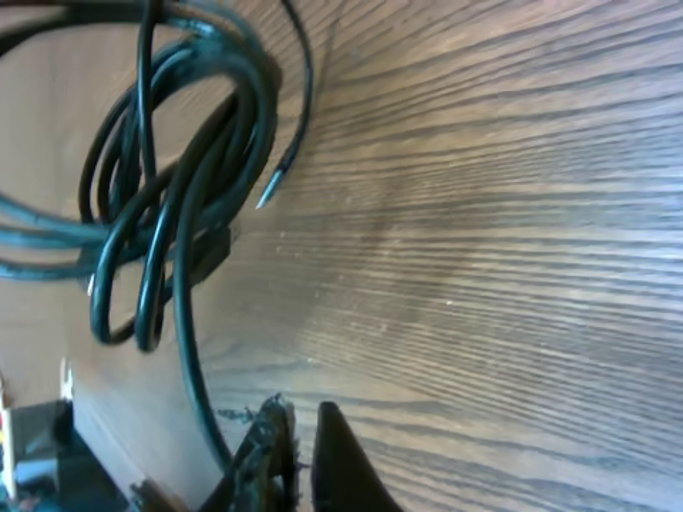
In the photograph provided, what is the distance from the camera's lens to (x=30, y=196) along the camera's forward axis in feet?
2.574

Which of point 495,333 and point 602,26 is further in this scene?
point 495,333

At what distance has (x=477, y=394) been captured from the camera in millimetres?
200

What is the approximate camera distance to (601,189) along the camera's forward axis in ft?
0.526

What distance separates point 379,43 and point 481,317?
14.0cm

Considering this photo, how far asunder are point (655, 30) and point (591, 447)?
0.139 m

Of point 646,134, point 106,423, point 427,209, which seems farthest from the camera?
point 106,423

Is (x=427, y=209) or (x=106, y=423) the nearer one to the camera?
(x=427, y=209)

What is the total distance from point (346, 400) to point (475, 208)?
0.434 ft

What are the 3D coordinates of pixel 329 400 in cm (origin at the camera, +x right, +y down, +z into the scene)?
(-0.8, 8.5, 27.3)

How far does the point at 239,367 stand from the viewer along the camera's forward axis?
34.8 centimetres

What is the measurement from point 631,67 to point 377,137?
0.110 m

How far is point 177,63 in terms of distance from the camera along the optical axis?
168 millimetres

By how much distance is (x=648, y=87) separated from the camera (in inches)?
5.87

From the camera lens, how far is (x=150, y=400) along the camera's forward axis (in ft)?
1.654

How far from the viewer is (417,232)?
21.8 centimetres

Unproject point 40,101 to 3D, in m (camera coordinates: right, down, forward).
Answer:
(-0.543, -0.279, 0.793)

